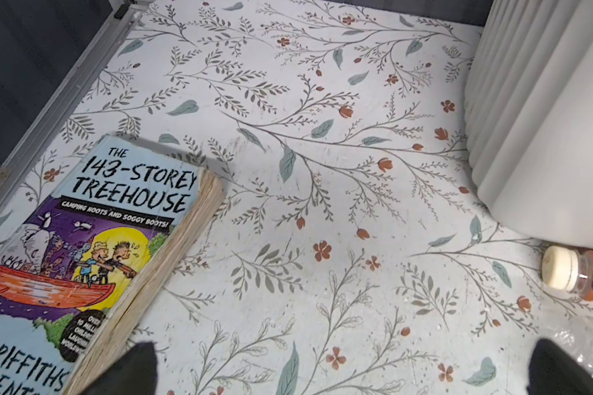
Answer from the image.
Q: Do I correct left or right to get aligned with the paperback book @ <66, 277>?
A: Left
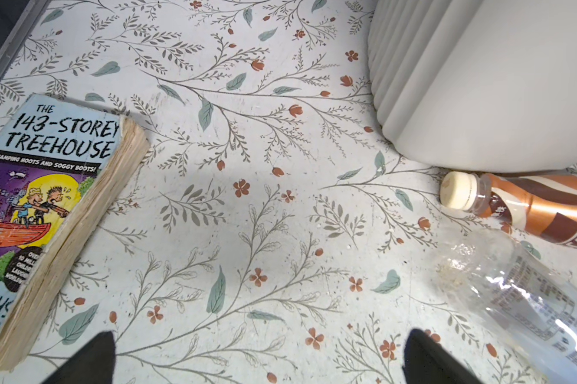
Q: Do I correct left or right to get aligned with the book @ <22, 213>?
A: Left
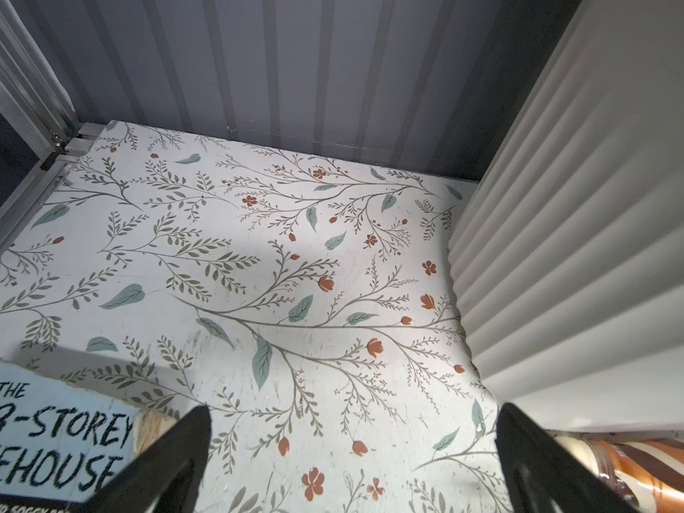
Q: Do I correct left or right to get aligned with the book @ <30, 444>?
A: Left
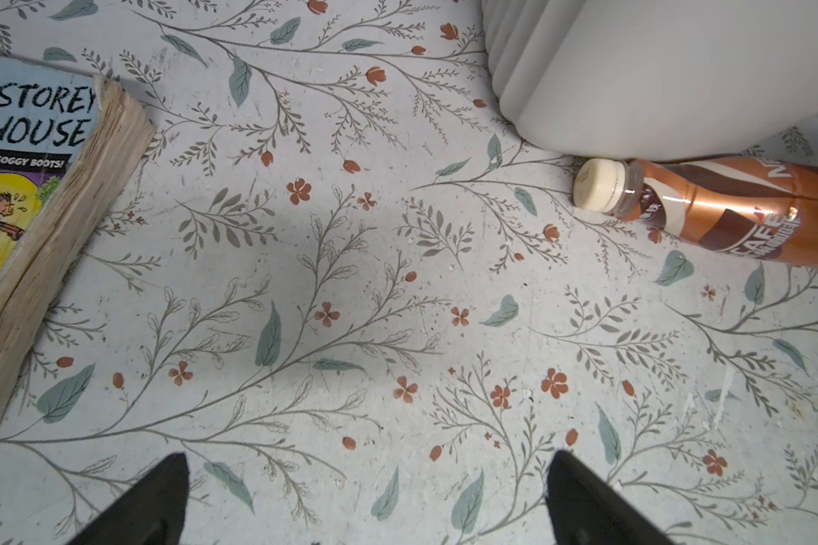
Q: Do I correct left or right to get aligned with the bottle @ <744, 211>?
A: Right
